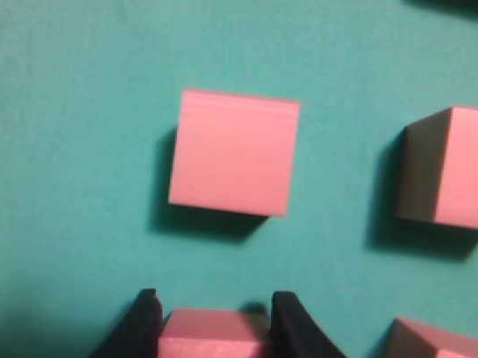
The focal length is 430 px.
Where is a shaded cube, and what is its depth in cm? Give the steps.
Position in the image: (451, 159)
Edge pixels: (447, 223), (461, 107)
Apparent span = sqrt((461 - 447)**2 + (223 - 107)**2) = 117 px
Real span ~ 3.0 cm
Distance = focal length * real span / apparent span = 430 * 3.0 / 117 = 11.0 cm
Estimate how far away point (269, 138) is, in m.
0.111
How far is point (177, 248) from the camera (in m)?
0.141
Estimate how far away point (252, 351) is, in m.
0.102
